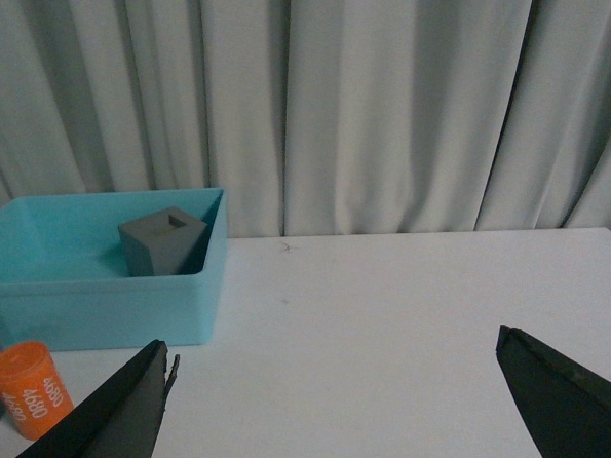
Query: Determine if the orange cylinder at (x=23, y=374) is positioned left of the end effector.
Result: Yes
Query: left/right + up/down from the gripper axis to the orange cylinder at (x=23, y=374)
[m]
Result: The gripper should go 0.233 m to the left and 0.197 m down.
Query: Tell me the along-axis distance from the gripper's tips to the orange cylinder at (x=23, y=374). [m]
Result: Around 0.173 m to go.
